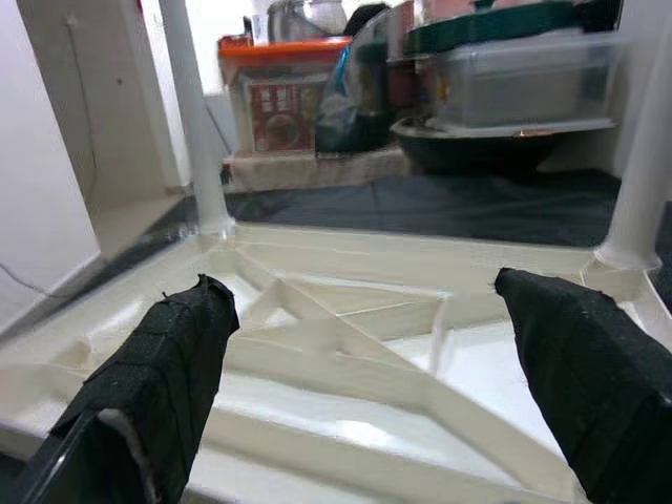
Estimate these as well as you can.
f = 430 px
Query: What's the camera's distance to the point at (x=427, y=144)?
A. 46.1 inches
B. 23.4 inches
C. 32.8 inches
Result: C
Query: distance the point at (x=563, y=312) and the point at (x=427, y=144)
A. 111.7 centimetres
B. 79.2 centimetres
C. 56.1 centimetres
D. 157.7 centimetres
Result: B
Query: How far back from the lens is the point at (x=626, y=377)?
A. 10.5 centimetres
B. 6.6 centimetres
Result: B
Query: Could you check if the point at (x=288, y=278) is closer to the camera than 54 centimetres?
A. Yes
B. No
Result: A
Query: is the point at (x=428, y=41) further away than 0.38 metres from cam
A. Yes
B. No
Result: A
